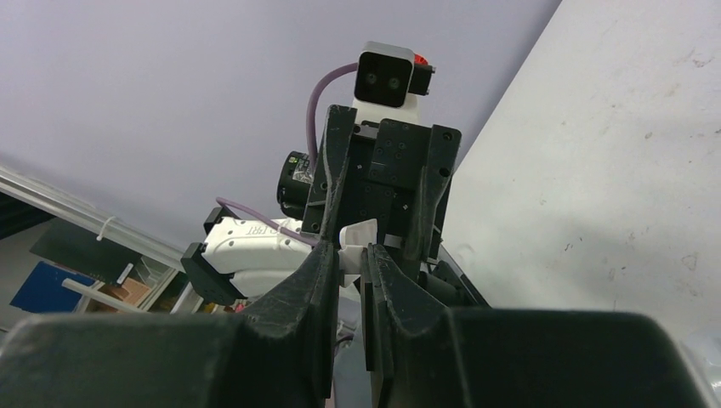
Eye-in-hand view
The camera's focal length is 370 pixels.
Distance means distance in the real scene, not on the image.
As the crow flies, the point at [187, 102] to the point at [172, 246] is 288mm.
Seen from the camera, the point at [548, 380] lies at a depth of 30mm.
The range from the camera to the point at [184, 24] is 638mm.
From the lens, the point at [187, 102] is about 673mm away.
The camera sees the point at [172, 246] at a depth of 745mm.
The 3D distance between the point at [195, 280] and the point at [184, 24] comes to 446mm.
